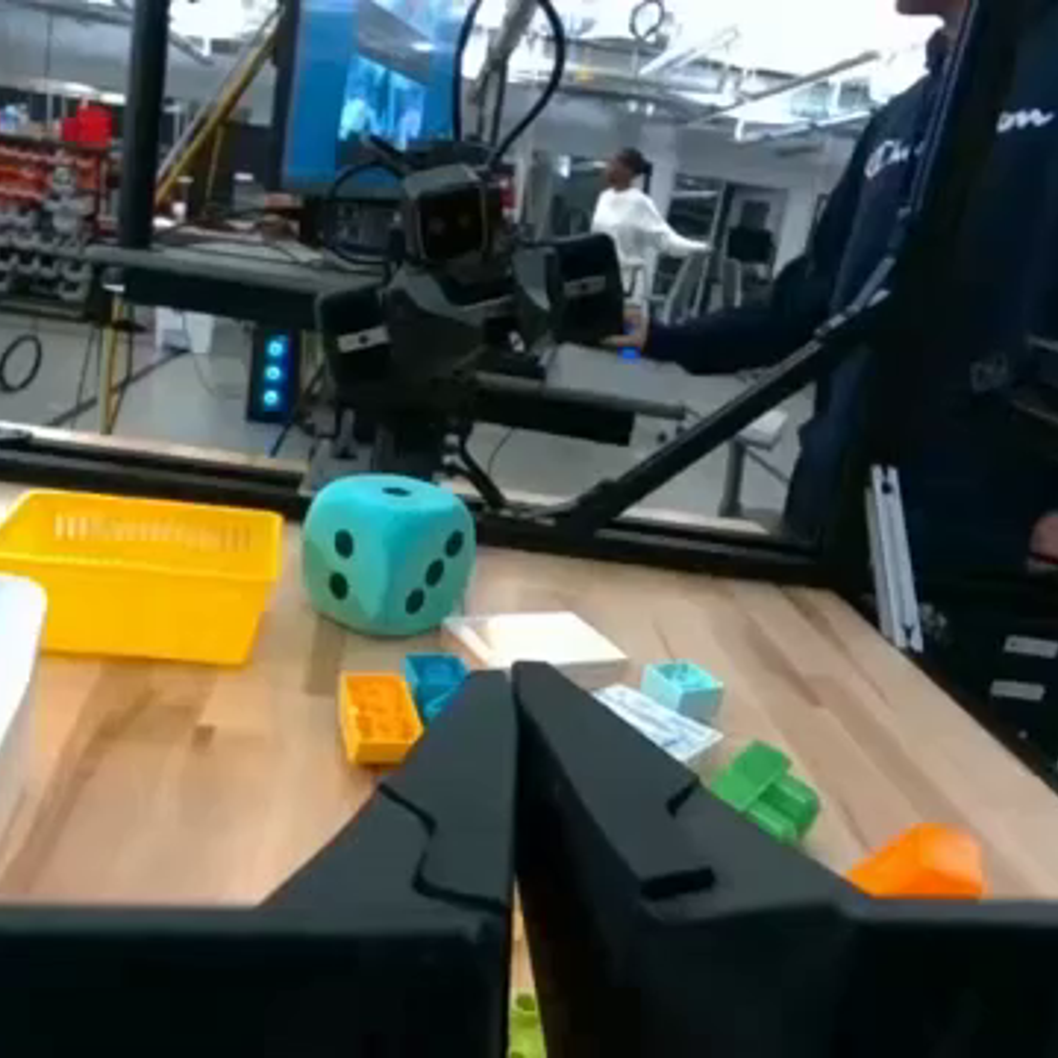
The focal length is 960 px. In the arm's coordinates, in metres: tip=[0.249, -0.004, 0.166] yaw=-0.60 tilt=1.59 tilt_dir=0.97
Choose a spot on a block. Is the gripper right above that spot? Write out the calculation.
Block: at (924, 868)
Where the gripper would land: below the image
Error right in the image: about 0.179 m
Error up in the image: about 0.167 m
Image right, in the arm's axes = (cos(yaw), sin(yaw)) = (cos(-0.60), sin(-0.60)) = (0.825, -0.565)
Image up, in the arm's axes = (-sin(yaw), cos(yaw)) = (0.565, 0.825)
Move = error right * image right + error up * image up = 0.179 * (0.825, -0.565) + 0.167 * (0.565, 0.825) = (0.242, 0.037) m
Target = tip + move = (0.249, -0.004) + (0.242, 0.037) = (0.491, 0.033) m
Distance to move = sqrt(0.242^2 + 0.037^2) = 0.245 m
Lined up (within 0.02 m)? 0.245 >= 0.02, so no
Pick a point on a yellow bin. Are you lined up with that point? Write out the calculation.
Yellow bin: at (154, 571)
Where the gripper would land: below the image
Error right in the image: about -0.126 m
Error up in the image: about 0.352 m
Image right, in the arm's axes = (cos(yaw), sin(yaw)) = (cos(-0.60), sin(-0.60)) = (0.825, -0.565)
Image up, in the arm's axes = (-sin(yaw), cos(yaw)) = (0.565, 0.825)
Move = error right * image right + error up * image up = -0.126 * (0.825, -0.565) + 0.352 * (0.565, 0.825) = (0.095, 0.362) m
Target = tip + move = (0.249, -0.004) + (0.095, 0.362) = (0.344, 0.358) m
Distance to move = sqrt(0.095^2 + 0.362^2) = 0.374 m
Lined up (within 0.02 m)? 0.374 >= 0.02, so no
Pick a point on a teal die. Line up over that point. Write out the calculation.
Teal die: at (389, 533)
Where the gripper would land: below the image
Error right in the image: about -0.010 m
Error up in the image: about 0.425 m
Image right, in the arm's axes = (cos(yaw), sin(yaw)) = (cos(-0.60), sin(-0.60)) = (0.825, -0.565)
Image up, in the arm's axes = (-sin(yaw), cos(yaw)) = (0.565, 0.825)
Move = error right * image right + error up * image up = -0.010 * (0.825, -0.565) + 0.425 * (0.565, 0.825) = (0.232, 0.356) m
Target = tip + move = (0.249, -0.004) + (0.232, 0.356) = (0.481, 0.352) m
Distance to move = sqrt(0.232^2 + 0.356^2) = 0.425 m
Already lined up (within 0.02 m)? 0.425 >= 0.02, so no
